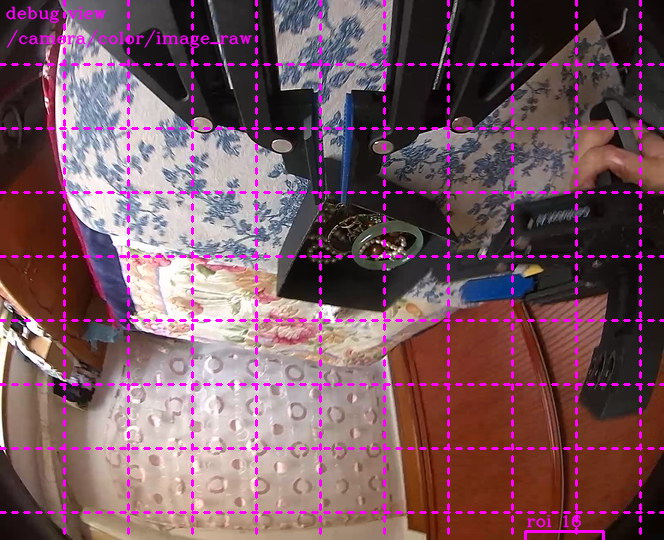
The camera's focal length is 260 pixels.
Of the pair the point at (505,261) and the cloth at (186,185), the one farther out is the cloth at (186,185).
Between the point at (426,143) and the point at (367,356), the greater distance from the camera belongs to the point at (367,356).
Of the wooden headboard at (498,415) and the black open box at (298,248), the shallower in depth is the black open box.
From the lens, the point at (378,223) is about 22 cm away.
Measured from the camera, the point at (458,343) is 102 cm away.
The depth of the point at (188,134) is 16 cm.
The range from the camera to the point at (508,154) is 20 cm.
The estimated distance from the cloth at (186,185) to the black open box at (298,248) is 12 cm.
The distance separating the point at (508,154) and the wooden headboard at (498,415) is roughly 99 cm.
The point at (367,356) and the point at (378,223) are 123 cm apart.
